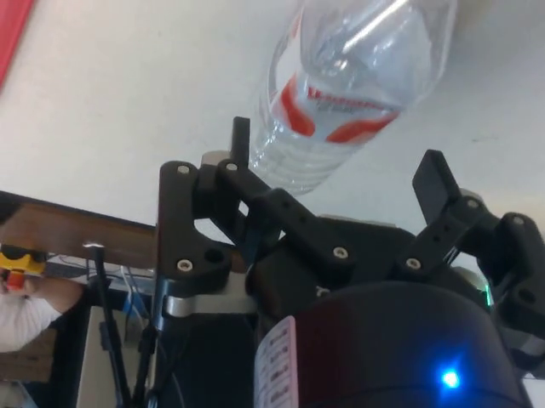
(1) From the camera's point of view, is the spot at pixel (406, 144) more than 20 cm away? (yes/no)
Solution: Yes.
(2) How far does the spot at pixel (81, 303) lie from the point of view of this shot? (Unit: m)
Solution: It's 1.871 m away.
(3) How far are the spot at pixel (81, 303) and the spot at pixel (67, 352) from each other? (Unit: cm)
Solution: 159.7 cm or so.
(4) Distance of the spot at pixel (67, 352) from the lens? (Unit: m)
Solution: Looks like 3.251 m.
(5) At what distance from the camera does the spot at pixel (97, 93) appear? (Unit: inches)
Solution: 14.4 in or so.
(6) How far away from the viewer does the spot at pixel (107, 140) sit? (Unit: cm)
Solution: About 44.3 cm.
